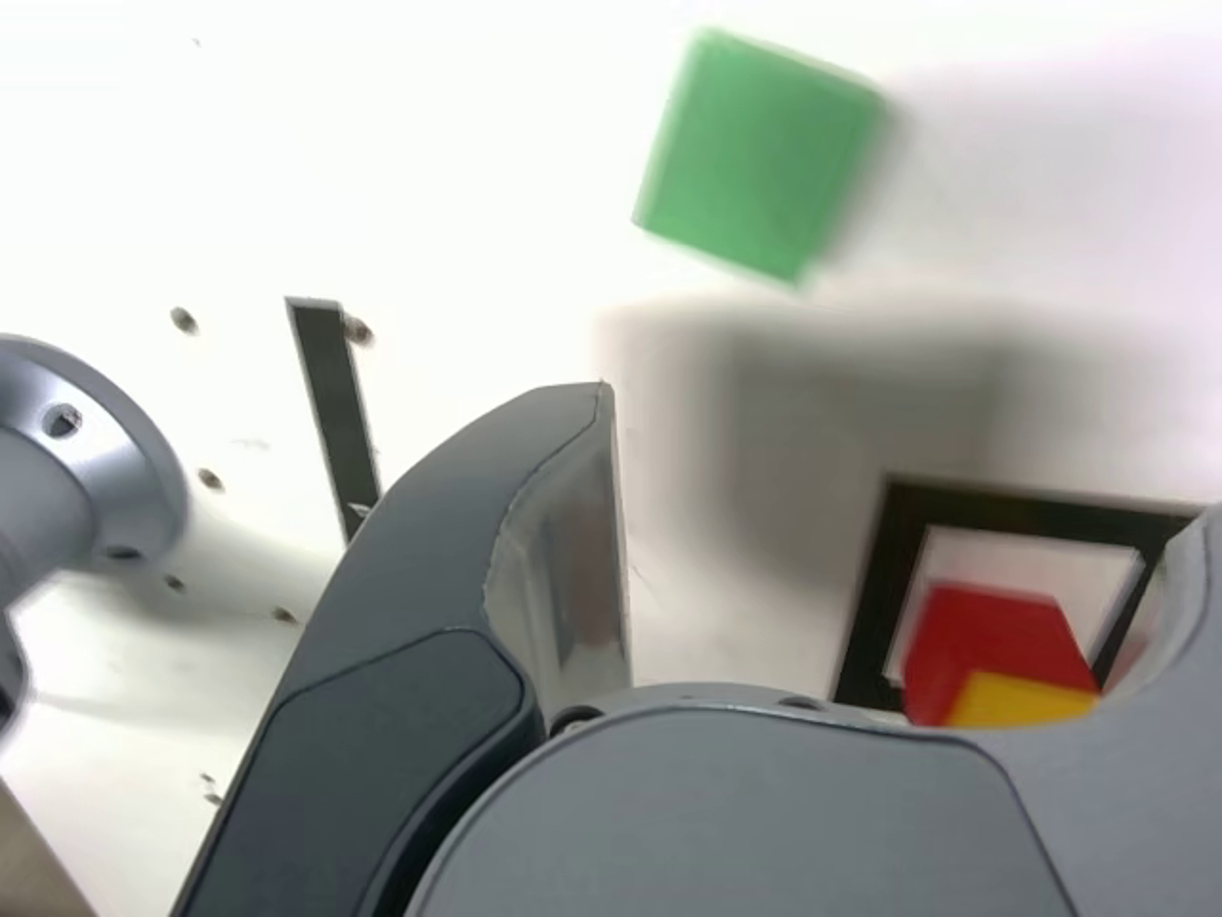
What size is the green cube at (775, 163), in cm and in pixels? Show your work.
True span ≈ 4.1 cm
Edges: (666, 123), (849, 190)
Span in the image = √((849 - 666)² + (190 - 123)²) = 195 px
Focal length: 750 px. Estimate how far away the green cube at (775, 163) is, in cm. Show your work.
Distance from the camera = focal length × true span / span in the image = 750 × 4.1 / 195 = 15.8 cm
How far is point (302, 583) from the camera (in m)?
0.308
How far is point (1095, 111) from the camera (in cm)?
16.9
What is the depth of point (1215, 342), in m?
0.190
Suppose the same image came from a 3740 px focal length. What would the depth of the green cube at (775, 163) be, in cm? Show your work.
Distance from the camera = focal length × true span / span in the image = 3740 × 4.1 / 195 = 78.6 cm
